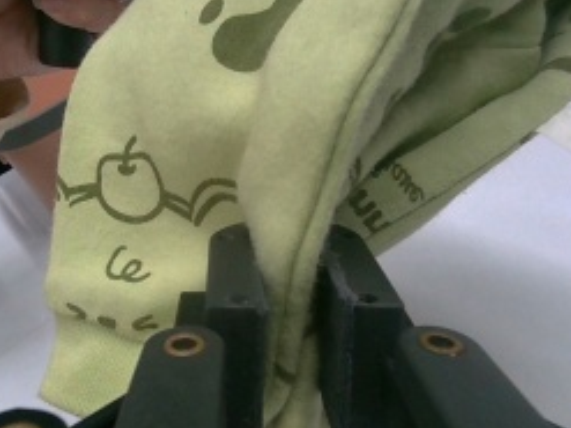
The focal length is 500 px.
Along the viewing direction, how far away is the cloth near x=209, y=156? 10.3 centimeters.
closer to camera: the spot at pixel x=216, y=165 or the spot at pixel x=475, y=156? The spot at pixel x=216, y=165.
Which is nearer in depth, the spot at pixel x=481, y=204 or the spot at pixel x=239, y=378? The spot at pixel x=239, y=378.
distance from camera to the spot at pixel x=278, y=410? 9.0 centimeters.
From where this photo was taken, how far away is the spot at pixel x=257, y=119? 8.7 centimeters.
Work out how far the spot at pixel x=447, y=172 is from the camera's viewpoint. 12.9 centimeters.
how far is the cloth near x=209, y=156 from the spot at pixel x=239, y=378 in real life 4.7 centimeters.
